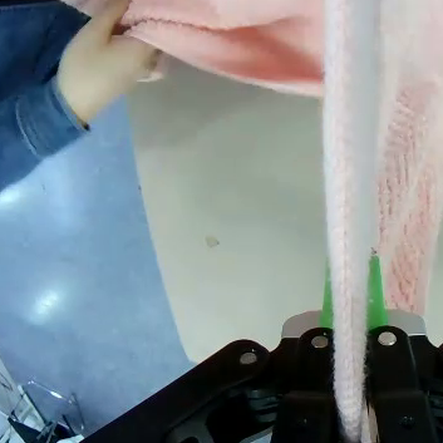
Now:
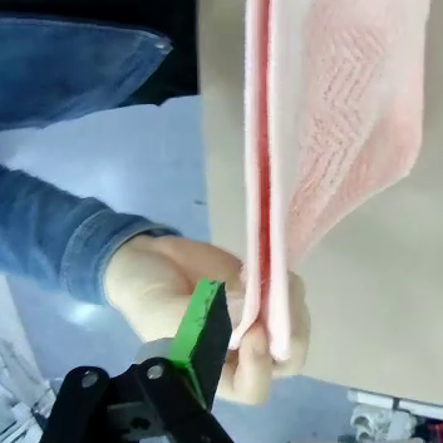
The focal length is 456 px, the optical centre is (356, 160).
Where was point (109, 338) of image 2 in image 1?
[74, 335]
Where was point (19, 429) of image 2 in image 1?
[2, 439]
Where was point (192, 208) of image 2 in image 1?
[137, 195]
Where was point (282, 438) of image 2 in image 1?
hidden
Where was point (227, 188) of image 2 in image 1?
[165, 192]
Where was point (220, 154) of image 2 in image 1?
[152, 155]
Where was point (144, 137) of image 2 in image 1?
hidden
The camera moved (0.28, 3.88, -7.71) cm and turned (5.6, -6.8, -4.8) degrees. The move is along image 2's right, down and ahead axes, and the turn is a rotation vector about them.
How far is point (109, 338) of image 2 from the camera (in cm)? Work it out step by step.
Same point in image 1: (74, 335)
Lens distortion: too large to triangulate
Estimated depth ≈ 231.3 cm
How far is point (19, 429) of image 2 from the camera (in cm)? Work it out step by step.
Same point in image 1: (2, 439)
Lens distortion: too large to triangulate
Estimated depth ≈ 286.3 cm
